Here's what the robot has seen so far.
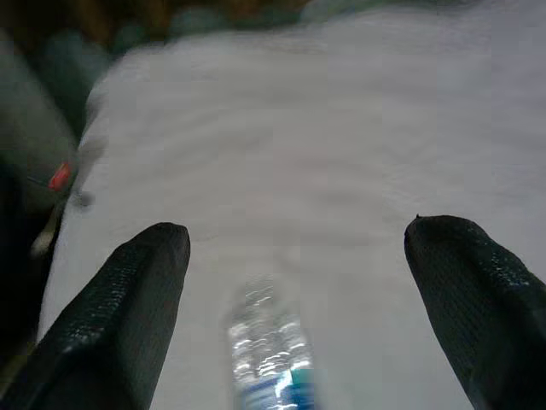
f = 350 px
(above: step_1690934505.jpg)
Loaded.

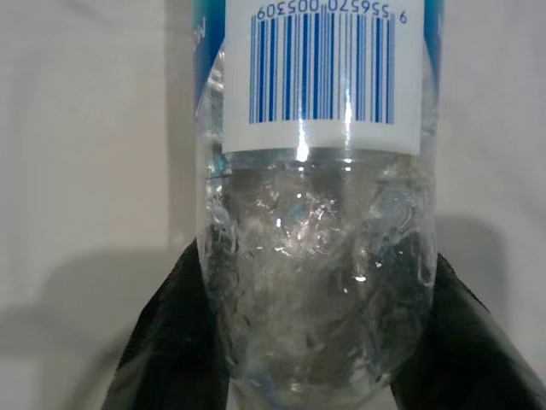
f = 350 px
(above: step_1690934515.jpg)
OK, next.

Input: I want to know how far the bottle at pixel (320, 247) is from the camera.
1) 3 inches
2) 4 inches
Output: 1
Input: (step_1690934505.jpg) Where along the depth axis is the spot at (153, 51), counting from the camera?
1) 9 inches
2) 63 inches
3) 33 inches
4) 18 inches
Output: 3
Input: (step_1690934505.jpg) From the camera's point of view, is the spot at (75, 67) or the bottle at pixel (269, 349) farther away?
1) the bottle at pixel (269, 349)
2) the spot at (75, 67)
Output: 2
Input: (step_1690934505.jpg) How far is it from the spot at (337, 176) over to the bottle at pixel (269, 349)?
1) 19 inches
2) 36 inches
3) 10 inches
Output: 3
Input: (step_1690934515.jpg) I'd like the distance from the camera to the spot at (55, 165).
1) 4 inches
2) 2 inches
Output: 1
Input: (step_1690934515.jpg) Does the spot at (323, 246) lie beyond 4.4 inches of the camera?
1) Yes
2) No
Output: 2
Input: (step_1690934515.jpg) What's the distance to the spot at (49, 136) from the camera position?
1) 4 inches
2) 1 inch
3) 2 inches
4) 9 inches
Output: 1
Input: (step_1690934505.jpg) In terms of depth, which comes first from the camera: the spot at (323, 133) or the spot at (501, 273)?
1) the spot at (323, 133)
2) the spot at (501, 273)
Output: 2
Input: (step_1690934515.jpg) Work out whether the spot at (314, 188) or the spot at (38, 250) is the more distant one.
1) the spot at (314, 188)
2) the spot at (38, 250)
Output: 2
